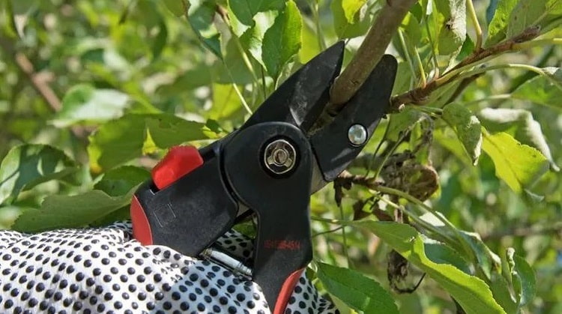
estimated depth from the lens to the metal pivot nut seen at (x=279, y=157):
53.9 cm
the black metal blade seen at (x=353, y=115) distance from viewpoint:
55.4 cm
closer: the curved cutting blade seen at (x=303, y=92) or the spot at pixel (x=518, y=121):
the curved cutting blade seen at (x=303, y=92)
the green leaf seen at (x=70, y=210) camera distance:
59.8 cm
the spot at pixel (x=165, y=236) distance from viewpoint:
53.4 cm
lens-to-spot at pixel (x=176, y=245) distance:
53.4 cm
